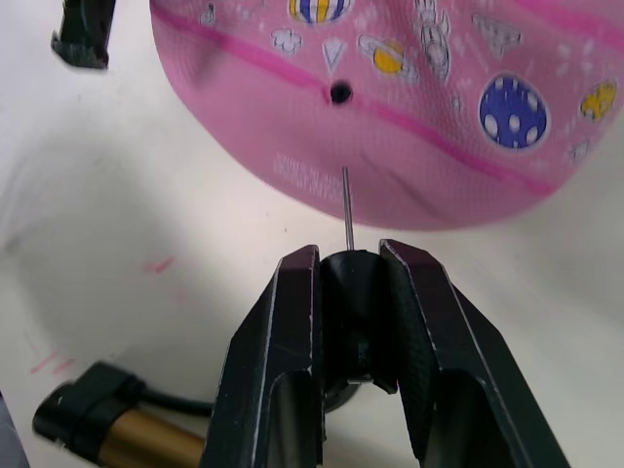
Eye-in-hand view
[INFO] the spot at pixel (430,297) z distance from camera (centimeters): 7
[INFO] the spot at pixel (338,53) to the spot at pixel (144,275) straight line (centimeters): 19
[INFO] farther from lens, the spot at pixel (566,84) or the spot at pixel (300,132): spot at pixel (300,132)
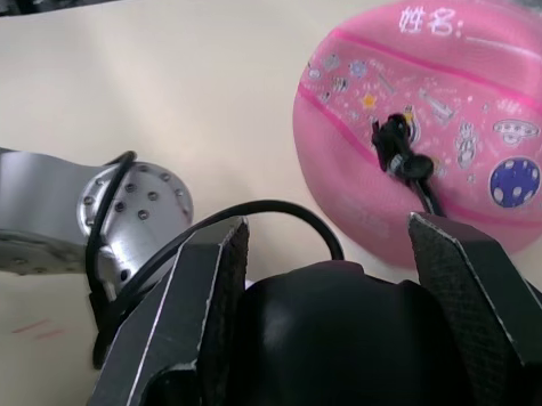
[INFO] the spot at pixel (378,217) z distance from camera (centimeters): 24
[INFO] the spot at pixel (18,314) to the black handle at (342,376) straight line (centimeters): 28
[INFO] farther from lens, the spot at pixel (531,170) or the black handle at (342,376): spot at pixel (531,170)
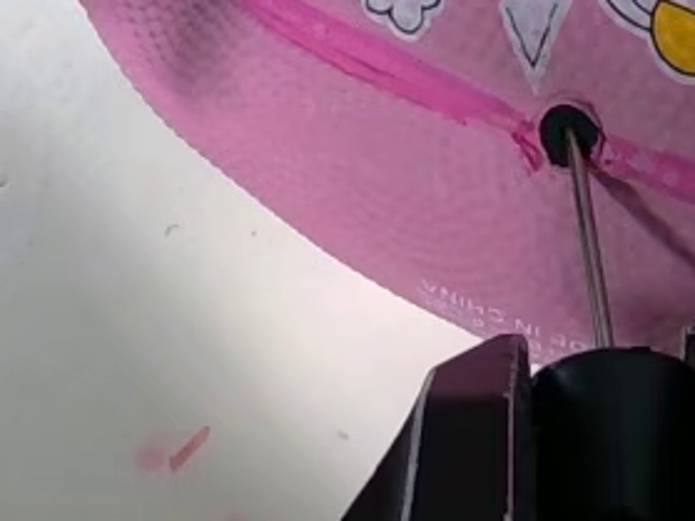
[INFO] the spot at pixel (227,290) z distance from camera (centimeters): 25
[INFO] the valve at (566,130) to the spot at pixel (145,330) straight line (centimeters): 17
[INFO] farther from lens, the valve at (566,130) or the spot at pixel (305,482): spot at pixel (305,482)
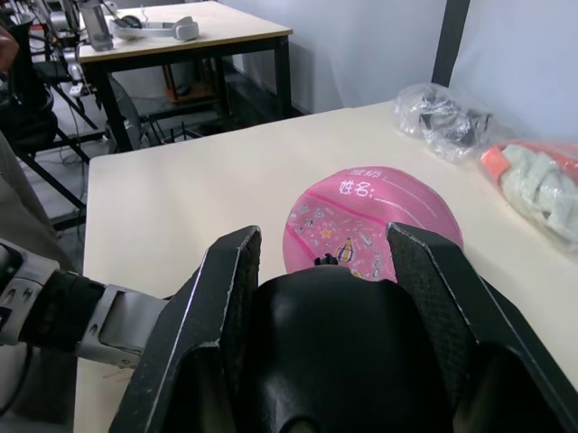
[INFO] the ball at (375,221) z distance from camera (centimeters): 32
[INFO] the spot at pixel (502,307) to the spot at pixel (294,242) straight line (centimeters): 29
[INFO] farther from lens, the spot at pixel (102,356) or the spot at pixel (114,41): spot at pixel (114,41)
